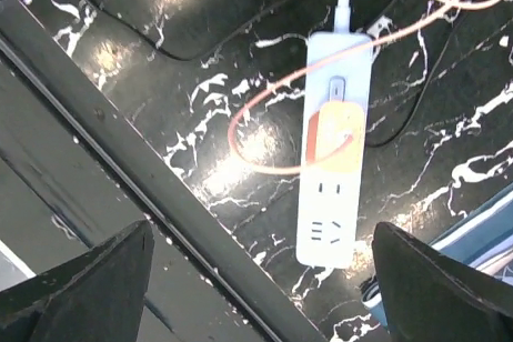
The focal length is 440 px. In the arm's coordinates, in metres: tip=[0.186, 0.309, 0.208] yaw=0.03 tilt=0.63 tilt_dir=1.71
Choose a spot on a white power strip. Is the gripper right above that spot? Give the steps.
White power strip: at (328, 207)
Where the gripper would land: (285, 134)
Gap right in the image ≈ 0.034 m
Gap up in the image ≈ -0.050 m
Image right, in the arm's axes = (cos(yaw), sin(yaw)) = (cos(0.03), sin(0.03)) = (1.000, 0.030)
Image up, in the arm's axes = (-sin(yaw), cos(yaw)) = (-0.030, 1.000)
Move = gap right * image right + gap up * image up = 0.034 * (1.000, 0.030) + (-0.050) * (-0.030, 1.000) = (0.036, -0.049) m
Goal = tip + move = (0.186, 0.309) + (0.036, -0.049) = (0.222, 0.260) m
Length of the move = sqrt(0.036^2 + (-0.049)^2) = 0.061 m
Lined up (within 0.02 m)? 0.061 >= 0.02, so no
